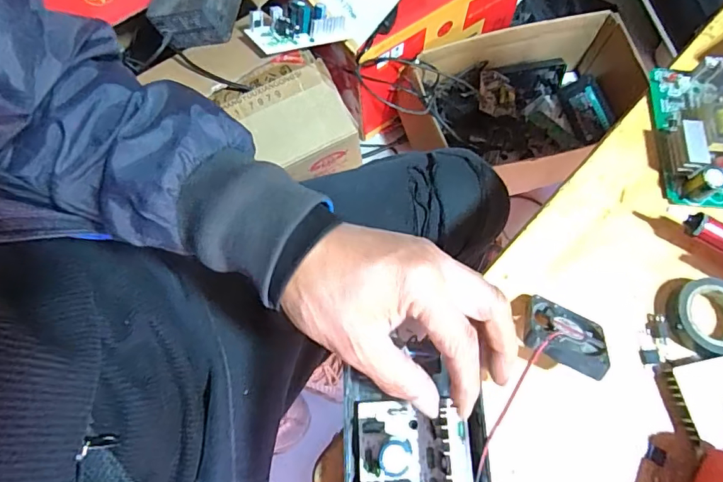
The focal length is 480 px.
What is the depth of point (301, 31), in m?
0.703
